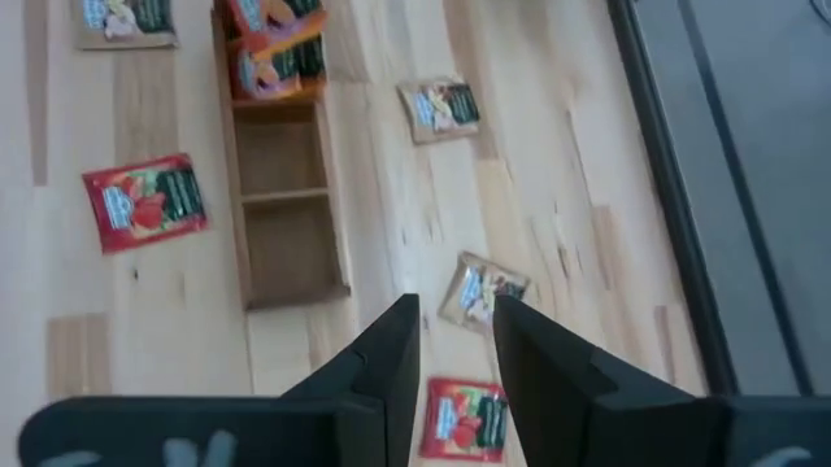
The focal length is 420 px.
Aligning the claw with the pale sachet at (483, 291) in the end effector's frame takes 5.0 centimetres to the right and 12.8 centimetres down.
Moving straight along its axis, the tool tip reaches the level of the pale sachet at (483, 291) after 25.1 centimetres.
